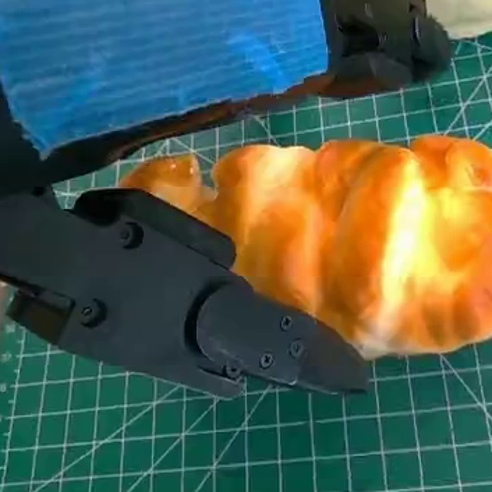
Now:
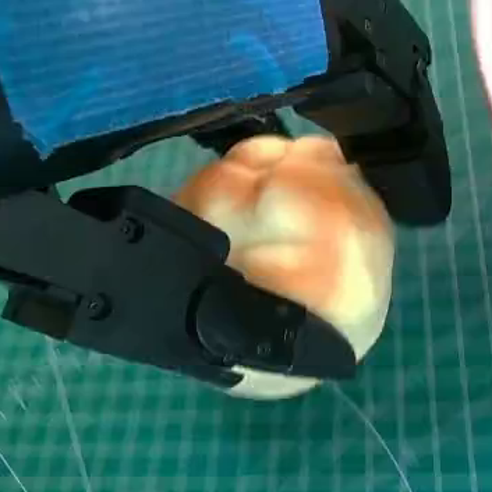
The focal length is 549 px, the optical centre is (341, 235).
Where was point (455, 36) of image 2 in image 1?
out of view
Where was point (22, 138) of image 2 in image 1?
on the gripper
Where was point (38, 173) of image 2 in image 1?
on the gripper
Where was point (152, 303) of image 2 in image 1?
on the gripper
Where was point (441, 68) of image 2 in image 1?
out of view
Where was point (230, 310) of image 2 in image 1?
on the gripper
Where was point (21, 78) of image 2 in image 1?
on the gripper
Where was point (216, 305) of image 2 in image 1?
on the gripper
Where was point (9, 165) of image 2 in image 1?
on the gripper
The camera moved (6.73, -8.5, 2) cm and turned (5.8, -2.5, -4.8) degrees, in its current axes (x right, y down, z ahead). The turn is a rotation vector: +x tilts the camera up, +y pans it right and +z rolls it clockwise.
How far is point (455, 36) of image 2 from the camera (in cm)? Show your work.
In image 1: out of view, so can't triangulate
Estimated depth ≈ 24.3 cm
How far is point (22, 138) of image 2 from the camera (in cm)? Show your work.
In image 1: it moves with the camera, so can't triangulate
Estimated depth ≈ 5.4 cm
